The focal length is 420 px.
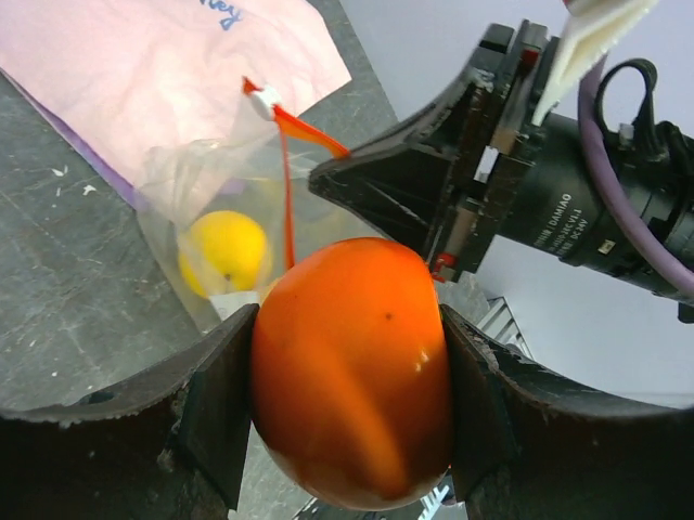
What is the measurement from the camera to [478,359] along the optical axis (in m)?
0.096

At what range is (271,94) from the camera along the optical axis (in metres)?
0.204

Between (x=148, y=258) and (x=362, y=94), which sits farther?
(x=362, y=94)

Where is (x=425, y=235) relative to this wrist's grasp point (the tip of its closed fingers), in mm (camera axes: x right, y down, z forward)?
(39, -31, 66)

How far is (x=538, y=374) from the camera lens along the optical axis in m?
0.087

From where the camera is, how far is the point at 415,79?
700 millimetres

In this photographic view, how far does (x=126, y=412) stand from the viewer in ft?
0.204

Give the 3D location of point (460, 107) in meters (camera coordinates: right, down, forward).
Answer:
(0.040, -0.057, 0.158)

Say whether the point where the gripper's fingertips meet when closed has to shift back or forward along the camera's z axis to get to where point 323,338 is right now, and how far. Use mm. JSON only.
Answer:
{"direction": "back", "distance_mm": 47}

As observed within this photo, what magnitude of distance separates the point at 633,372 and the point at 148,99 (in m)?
0.765

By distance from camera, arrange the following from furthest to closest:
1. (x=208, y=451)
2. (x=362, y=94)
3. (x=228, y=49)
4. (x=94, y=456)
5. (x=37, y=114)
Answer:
(x=362, y=94)
(x=228, y=49)
(x=37, y=114)
(x=208, y=451)
(x=94, y=456)

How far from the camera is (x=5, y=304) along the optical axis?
11.87 inches

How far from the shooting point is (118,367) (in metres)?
0.336

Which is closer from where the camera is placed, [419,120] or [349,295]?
[349,295]

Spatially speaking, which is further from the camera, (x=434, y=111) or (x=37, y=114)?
(x=37, y=114)

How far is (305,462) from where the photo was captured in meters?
0.101

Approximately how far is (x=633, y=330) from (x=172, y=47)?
72.5cm

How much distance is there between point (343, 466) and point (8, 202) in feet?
1.169

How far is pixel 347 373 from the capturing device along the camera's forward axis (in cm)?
9.9

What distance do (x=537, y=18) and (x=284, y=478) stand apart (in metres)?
0.644

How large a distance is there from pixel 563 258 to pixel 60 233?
0.362 metres

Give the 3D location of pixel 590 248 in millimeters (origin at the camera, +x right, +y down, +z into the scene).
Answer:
(95, -4, 168)

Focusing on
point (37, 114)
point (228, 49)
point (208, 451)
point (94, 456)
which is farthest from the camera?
point (228, 49)

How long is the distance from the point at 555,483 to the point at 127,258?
37.9 cm

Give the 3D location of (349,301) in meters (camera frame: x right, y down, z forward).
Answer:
(-0.001, 0.011, 0.106)

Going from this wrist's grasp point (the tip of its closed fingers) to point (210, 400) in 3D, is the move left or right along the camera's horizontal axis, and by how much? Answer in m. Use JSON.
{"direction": "left", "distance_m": 0.029}

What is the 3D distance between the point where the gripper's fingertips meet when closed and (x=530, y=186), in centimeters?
8.6
